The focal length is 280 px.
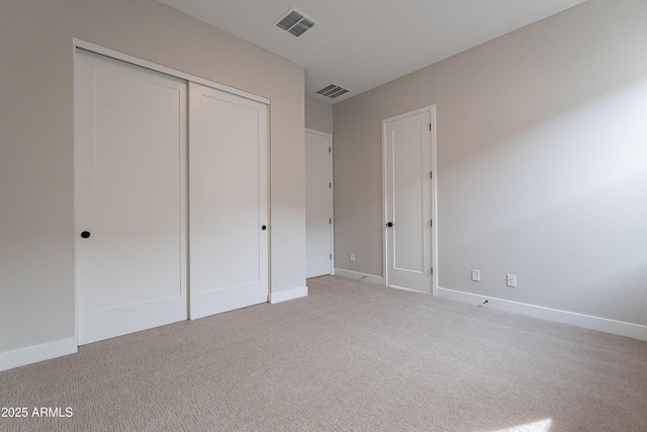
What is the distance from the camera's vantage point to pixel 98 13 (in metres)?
2.29

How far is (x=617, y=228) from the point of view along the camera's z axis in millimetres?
2480

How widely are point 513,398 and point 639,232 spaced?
199 cm

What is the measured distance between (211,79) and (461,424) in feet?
11.4

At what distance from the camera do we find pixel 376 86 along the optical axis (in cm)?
438

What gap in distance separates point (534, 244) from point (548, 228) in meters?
0.21

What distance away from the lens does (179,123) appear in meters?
2.79

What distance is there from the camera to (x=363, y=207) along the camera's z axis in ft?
15.1

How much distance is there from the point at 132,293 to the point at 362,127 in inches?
149

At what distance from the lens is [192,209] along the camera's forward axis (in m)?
2.84

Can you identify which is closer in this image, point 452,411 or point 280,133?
point 452,411

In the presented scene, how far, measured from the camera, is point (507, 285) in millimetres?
3104

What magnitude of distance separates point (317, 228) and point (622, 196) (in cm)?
364

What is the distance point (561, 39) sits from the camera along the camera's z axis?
9.01ft

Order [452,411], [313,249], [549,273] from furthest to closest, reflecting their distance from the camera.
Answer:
[313,249]
[549,273]
[452,411]

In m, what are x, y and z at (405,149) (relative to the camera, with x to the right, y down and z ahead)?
(1.18, -0.95, 4.02)

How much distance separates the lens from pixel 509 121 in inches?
121

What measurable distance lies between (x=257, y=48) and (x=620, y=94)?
359cm

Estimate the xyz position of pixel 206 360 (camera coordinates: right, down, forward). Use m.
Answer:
(-0.84, 1.05, 2.04)

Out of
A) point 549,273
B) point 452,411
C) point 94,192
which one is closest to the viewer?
point 452,411

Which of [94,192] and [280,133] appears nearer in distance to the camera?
[94,192]

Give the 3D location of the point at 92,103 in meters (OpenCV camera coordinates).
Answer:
(-1.90, -0.92, 2.31)

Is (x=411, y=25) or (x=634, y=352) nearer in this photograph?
(x=634, y=352)
